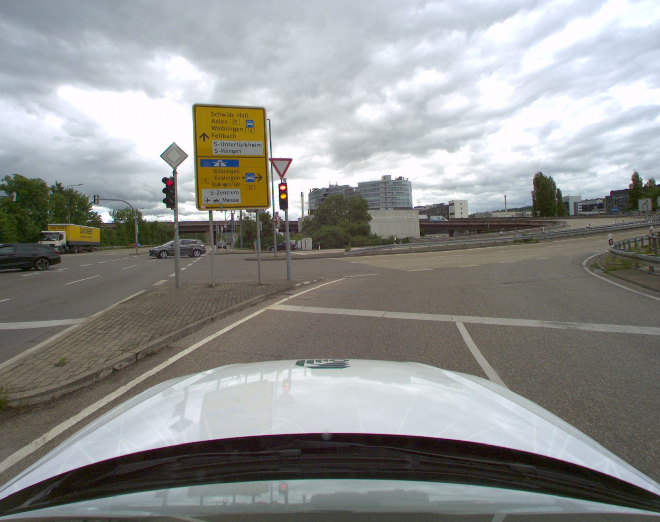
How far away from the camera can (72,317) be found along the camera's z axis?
6421 mm

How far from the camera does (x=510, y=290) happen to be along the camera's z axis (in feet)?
29.1

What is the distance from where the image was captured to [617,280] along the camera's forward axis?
10065 mm

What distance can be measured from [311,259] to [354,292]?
13.3 metres

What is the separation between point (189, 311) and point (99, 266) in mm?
17718

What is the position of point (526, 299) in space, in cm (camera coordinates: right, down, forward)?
(446, 85, 771)

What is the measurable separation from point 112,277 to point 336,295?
11196 mm

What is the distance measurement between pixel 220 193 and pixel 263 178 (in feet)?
8.65

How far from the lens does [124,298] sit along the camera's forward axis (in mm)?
8579

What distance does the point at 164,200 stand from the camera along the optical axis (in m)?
9.31

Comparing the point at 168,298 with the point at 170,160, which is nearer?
the point at 168,298

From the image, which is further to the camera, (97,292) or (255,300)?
(97,292)

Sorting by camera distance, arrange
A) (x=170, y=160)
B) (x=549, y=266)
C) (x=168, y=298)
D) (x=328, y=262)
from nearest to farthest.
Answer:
(x=168, y=298) → (x=170, y=160) → (x=549, y=266) → (x=328, y=262)

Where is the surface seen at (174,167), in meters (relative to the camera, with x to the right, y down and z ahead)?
(-4.75, -2.79, 9.50)

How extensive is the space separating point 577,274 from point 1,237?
53188 millimetres

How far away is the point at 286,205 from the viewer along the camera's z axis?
10.9 metres

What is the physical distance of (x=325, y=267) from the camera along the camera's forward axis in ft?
54.7

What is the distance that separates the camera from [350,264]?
18348 mm

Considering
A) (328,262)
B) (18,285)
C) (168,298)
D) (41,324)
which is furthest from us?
(328,262)

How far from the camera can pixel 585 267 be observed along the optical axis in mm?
13908

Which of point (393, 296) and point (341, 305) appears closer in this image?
point (341, 305)

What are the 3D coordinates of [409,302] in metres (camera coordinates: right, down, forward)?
(1.78, 0.90, 7.53)

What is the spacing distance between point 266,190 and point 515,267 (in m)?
11.1
